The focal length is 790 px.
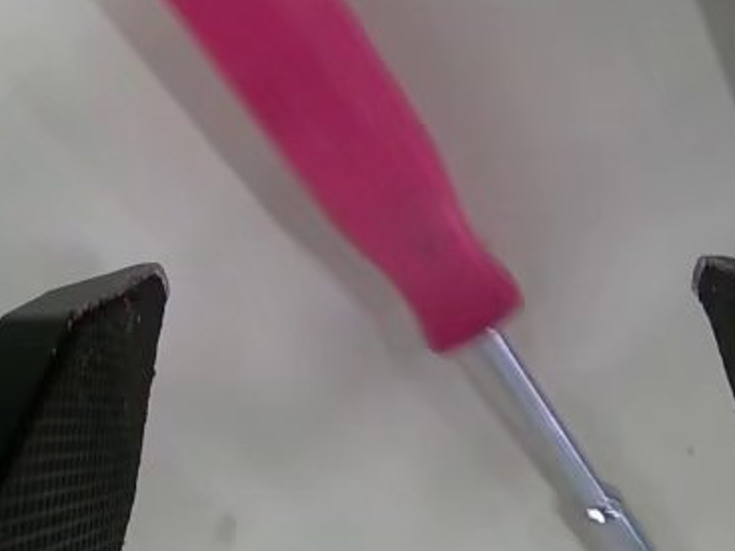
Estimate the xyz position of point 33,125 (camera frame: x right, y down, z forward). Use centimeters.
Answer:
(-5.0, -2.3, 11.6)

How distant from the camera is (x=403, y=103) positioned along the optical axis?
111mm

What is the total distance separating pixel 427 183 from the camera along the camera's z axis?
114 mm

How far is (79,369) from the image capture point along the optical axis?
7.3 centimetres

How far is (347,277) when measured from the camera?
0.436 ft

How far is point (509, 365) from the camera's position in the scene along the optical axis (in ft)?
0.468

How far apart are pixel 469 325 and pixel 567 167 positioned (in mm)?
31

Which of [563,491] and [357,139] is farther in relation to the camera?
[563,491]

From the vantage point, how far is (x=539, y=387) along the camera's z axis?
145 millimetres

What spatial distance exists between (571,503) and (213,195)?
94 mm

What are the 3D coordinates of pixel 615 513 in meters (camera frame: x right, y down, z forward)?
(0.050, 0.048, 0.160)

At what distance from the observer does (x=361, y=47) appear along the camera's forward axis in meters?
0.106

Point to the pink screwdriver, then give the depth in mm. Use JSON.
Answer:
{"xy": [327, 141], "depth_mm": 109}

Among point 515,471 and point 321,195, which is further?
point 515,471

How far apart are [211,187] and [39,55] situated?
0.032 meters

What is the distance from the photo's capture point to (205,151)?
0.121m

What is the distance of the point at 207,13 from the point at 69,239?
4.6 centimetres
